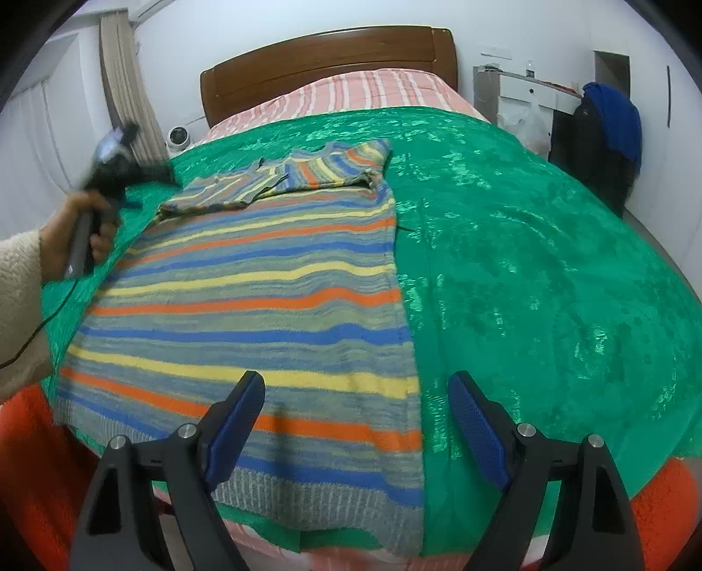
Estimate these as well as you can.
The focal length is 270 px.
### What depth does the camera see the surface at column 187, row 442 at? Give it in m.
0.060 m

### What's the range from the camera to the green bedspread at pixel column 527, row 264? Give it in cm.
17.8 cm

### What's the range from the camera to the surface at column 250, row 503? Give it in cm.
9.8 cm

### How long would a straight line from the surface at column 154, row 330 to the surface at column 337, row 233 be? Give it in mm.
168 mm

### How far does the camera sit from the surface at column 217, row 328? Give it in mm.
160 mm

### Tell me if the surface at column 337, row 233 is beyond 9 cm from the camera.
yes

